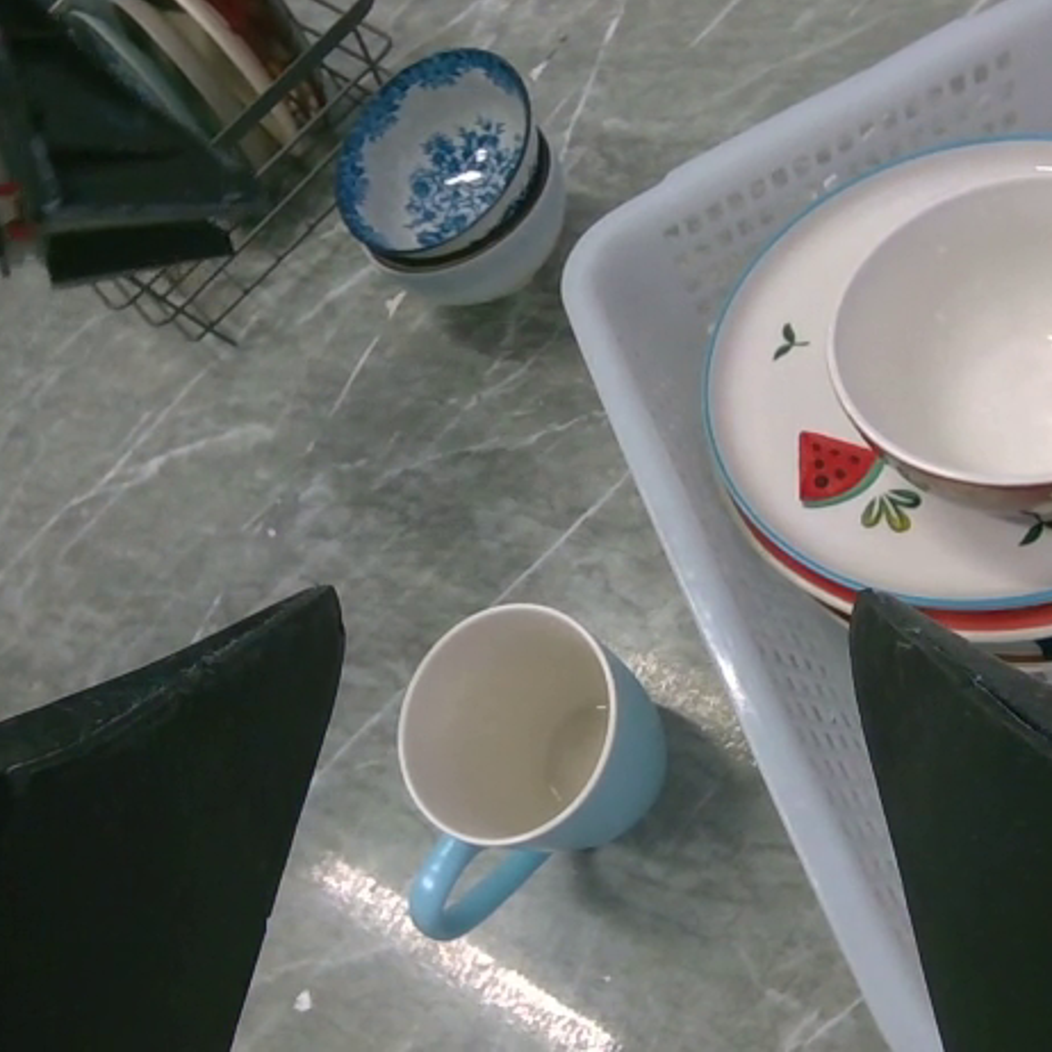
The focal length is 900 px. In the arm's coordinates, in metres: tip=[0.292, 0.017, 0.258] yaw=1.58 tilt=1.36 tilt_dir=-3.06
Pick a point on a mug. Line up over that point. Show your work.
Mug: pixel (531, 743)
Where the gripper would land: (760, 766)
Error right in the image ≈ -0.113 m
Error up in the image ≈ 0.031 m
Image right, in the arm's axes = (cos(yaw), sin(yaw)) = (cos(1.58), sin(1.58)) = (-0.009, 1.000)
Image up, in the arm's axes = (-sin(yaw), cos(yaw)) = (-1.000, -0.009)
Move = error right × image right + error up × image up = -0.113 × (-0.009, 1.000) + 0.031 × (-1.000, -0.009) = (-0.030, -0.113) m
New position = tip + move = (0.292, 0.017) + (-0.030, -0.113) = (0.262, -0.096) m
Length of the move = √((-0.030)² + (-0.113)²) = 0.117 m
Already lined up (within 0.02 m)? 0.117 ≥ 0.02, so no
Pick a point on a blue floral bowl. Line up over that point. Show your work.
Blue floral bowl: pixel (440, 151)
Where the gripper would land: (760, 766)
Error right in the image ≈ -0.167 m
Error up in the image ≈ 0.360 m
Image right, in the arm's axes = (cos(yaw), sin(yaw)) = (cos(1.58), sin(1.58)) = (-0.009, 1.000)
Image up, in the arm's axes = (-sin(yaw), cos(yaw)) = (-1.000, -0.009)
Move = error right × image right + error up × image up = -0.167 × (-0.009, 1.000) + 0.360 × (-1.000, -0.009) = (-0.358, -0.170) m
New position = tip + move = (0.292, 0.017) + (-0.358, -0.170) = (-0.066, -0.153) m
Length of the move = √((-0.358)² + (-0.170)²) = 0.396 m
Already lined up (within 0.02 m)? 0.396 ≥ 0.02, so no
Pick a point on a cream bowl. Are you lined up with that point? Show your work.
Cream bowl: pixel (1032, 335)
Where the gripper would land: (760, 766)
Error right in the image ≈ 0.102 m
Error up in the image ≈ 0.133 m
Image right, in the arm's axes = (cos(yaw), sin(yaw)) = (cos(1.58), sin(1.58)) = (-0.009, 1.000)
Image up, in the arm's axes = (-sin(yaw), cos(yaw)) = (-1.000, -0.009)
Move = error right × image right + error up × image up = 0.102 × (-0.009, 1.000) + 0.133 × (-1.000, -0.009) = (-0.134, 0.101) m
New position = tip + move = (0.292, 0.017) + (-0.134, 0.101) = (0.158, 0.118) m
Length of the move = √((-0.134)² + 0.101²) = 0.168 m
Lined up (within 0.02 m)? 0.168 ≥ 0.02, so no
